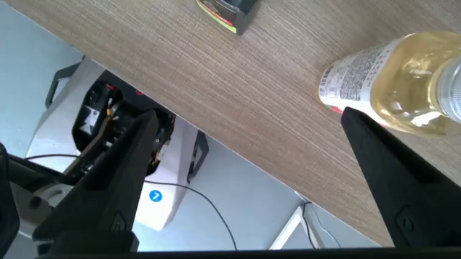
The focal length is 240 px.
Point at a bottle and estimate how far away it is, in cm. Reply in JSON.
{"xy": [394, 81], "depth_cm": 14.6}
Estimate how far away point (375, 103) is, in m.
0.157
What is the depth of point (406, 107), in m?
0.142
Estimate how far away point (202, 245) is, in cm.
123.2
